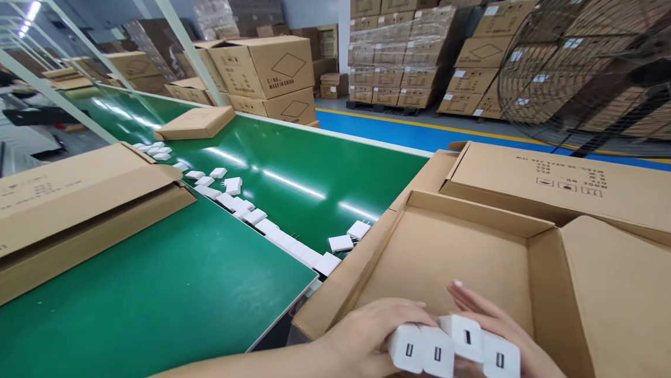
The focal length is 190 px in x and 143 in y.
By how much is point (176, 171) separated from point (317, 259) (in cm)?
40.5

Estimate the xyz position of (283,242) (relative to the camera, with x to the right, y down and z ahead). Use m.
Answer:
(-0.115, 0.156, 0.393)

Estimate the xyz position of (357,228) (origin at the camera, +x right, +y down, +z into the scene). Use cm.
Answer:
(4.9, 12.0, 41.8)

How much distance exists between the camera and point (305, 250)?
1.239 ft

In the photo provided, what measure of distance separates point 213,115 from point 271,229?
3.092 feet

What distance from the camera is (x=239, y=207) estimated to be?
0.484m

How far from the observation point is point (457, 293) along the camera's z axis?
0.211m

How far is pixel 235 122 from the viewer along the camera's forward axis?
1.183m

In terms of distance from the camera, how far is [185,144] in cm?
95.7

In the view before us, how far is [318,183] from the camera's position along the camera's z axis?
4.745ft

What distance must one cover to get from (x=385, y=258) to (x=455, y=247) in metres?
0.140

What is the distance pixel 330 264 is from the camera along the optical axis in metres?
0.355

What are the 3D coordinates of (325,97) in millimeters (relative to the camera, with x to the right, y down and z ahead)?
(-190, -2139, 3326)

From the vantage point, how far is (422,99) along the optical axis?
7.362 ft

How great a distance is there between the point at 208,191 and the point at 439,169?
701 millimetres

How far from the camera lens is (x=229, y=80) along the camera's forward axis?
1.003 m
